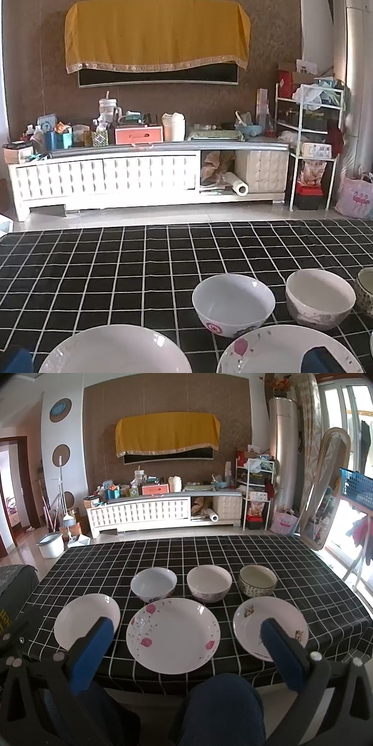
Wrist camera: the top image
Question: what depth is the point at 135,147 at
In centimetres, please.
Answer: 179.2 cm.

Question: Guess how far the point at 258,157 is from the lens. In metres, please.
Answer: 1.995 m.

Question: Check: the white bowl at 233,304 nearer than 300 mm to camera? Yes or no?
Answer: No.

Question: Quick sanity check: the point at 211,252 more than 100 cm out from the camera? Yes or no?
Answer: No.

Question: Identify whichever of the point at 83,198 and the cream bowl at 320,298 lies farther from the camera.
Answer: The point at 83,198.

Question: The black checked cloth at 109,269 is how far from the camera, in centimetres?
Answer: 56.9 cm.

